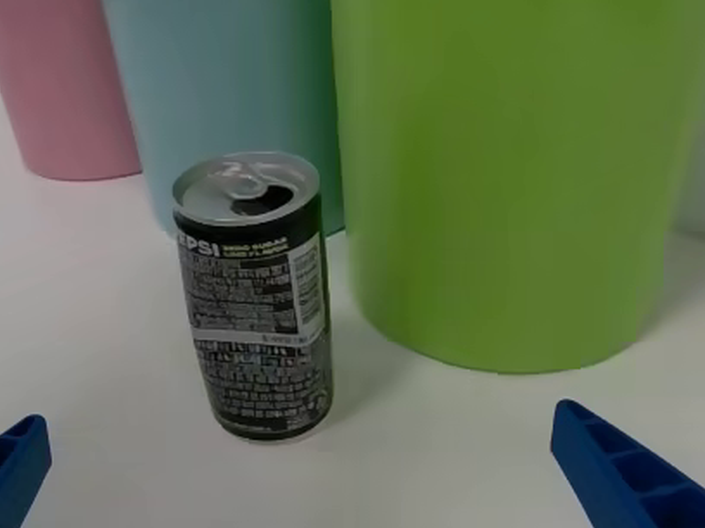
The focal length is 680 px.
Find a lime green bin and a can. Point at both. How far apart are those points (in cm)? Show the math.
Lime green bin: at (524, 11), depth ≈ 21.1 cm
Can: at (253, 268), depth ≈ 22.5 cm
Offset across the image ≈ 11.8 cm
Depth offset = 22.5 - 21.1 = 1.4 cm
Distance = sqrt(offset across the image^2 + depth offset^2) = sqrt(11.8^2 + 1.4^2) = 11.9 cm
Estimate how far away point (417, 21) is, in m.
0.230
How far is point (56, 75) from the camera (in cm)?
45.0
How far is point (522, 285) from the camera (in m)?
0.266
